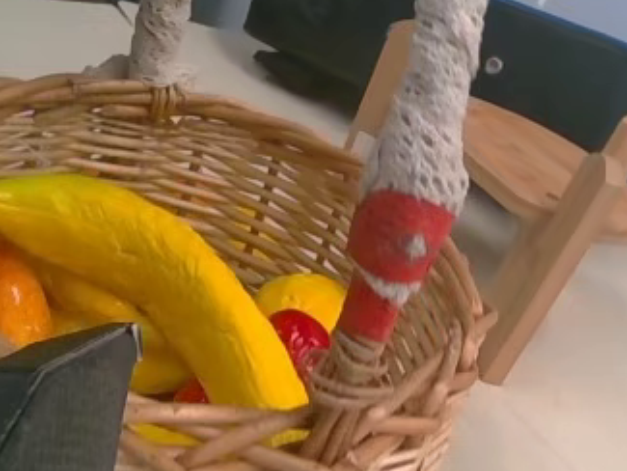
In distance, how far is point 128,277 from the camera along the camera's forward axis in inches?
10.23

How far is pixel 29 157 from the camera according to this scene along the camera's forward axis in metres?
0.290

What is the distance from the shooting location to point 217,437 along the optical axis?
164mm

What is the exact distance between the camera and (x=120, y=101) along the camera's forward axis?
30.5cm

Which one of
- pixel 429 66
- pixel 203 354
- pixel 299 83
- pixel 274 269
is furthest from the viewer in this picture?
pixel 299 83

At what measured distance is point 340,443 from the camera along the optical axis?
0.562 ft

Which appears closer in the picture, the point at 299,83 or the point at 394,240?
the point at 394,240

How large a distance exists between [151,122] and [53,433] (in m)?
0.258

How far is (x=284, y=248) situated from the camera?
0.350 m

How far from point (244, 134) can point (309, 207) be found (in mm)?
42

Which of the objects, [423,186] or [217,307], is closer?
[423,186]

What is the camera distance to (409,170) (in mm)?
157

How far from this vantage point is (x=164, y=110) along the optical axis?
31.1 centimetres

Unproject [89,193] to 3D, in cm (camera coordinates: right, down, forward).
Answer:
(-7.5, -1.4, 26.3)

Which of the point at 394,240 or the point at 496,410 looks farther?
the point at 496,410

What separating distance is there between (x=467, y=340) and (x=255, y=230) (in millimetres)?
146

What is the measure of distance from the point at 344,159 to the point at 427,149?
16.8cm

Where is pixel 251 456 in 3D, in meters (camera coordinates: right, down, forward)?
(-0.013, 0.048, 0.165)

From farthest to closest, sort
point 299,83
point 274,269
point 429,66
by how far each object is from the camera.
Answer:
point 299,83, point 274,269, point 429,66

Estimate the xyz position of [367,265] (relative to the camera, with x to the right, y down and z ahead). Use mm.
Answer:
(12, 6, 162)

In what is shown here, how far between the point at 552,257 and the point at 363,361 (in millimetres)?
255

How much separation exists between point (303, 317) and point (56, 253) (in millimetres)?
90

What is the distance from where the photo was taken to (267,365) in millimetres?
239
